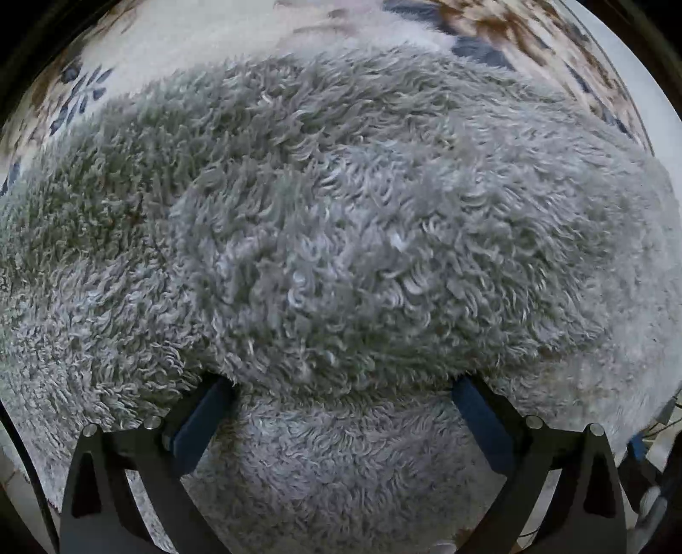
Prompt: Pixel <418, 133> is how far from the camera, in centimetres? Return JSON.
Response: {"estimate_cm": 8}

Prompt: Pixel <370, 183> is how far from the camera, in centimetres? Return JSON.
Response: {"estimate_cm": 8}

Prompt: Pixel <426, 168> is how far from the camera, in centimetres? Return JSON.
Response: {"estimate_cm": 8}

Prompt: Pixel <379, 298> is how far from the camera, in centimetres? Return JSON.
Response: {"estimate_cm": 9}

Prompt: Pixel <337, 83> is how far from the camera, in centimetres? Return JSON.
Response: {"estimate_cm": 8}

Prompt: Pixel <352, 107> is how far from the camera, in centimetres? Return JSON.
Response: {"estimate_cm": 8}

